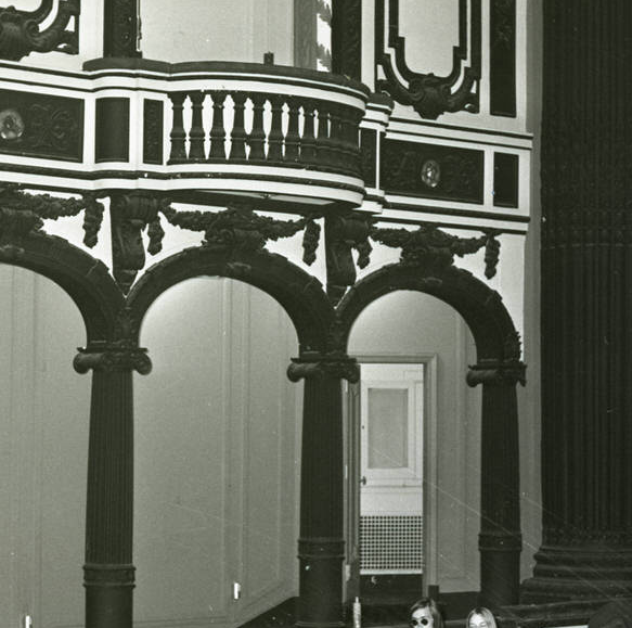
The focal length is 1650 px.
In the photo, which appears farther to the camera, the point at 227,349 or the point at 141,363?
the point at 227,349

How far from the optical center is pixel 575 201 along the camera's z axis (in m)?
11.6

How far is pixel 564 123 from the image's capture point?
1165 cm

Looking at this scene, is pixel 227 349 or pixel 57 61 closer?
pixel 57 61

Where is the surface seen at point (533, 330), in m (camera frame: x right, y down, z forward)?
(1.59, 0.12, 12.09)

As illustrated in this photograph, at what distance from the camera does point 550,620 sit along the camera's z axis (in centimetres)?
1034

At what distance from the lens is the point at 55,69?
9.87m

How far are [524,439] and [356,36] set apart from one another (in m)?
3.16

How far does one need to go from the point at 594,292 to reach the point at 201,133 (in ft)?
10.2

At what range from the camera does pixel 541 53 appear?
39.8 feet

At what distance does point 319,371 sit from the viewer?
11173 millimetres

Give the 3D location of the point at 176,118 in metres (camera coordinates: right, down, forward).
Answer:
(-0.85, -1.18, 9.97)

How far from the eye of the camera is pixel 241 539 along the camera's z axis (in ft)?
41.9

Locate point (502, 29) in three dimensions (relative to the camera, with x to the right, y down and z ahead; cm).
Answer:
(136, -208, 1209)

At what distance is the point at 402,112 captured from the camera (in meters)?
11.7

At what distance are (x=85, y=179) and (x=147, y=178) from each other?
15.0 inches

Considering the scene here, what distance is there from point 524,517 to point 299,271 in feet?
8.29

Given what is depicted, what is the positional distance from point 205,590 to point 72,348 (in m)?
2.15

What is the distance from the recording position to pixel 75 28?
996 cm

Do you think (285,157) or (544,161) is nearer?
(285,157)

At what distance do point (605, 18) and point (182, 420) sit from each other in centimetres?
432
